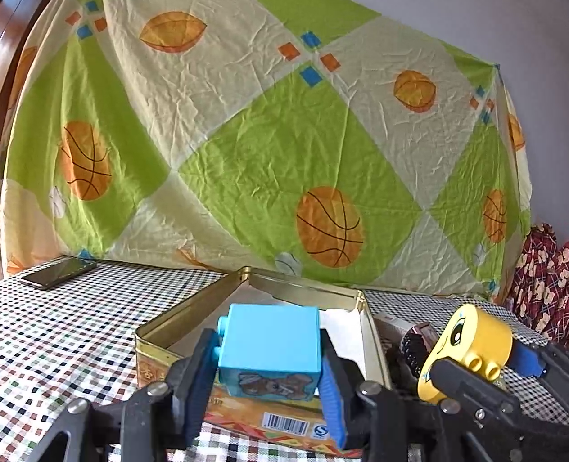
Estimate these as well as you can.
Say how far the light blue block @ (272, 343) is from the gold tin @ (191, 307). Approx. 20.2 centimeters
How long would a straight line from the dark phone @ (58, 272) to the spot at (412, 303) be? Approx. 71.0 centimeters
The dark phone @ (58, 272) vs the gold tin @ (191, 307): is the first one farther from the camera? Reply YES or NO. YES
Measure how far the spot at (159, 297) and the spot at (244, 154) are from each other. Approx. 29.3 centimeters
